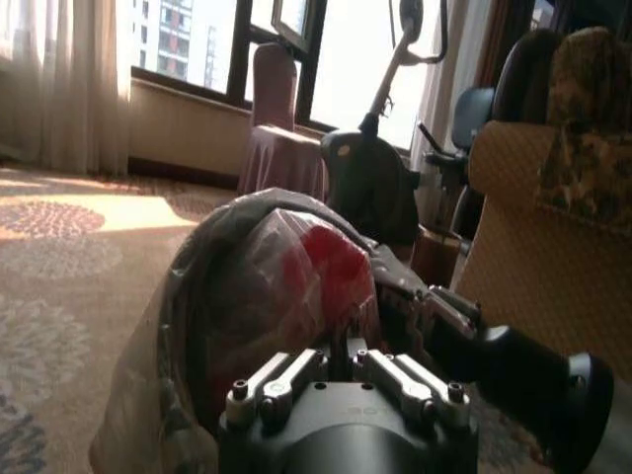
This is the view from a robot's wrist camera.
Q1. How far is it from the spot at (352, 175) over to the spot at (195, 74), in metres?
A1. About 1.295 metres, straight-line.

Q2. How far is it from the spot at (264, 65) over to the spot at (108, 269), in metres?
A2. About 1.639 metres, straight-line.

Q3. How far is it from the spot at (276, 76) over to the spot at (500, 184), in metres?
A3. About 1.726 metres, straight-line.

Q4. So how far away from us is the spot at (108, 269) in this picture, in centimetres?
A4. 104.6 centimetres from the camera.

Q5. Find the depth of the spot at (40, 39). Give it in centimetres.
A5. Its depth is about 173.1 centimetres.

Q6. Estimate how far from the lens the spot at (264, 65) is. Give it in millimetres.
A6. The depth is 2301 millimetres.

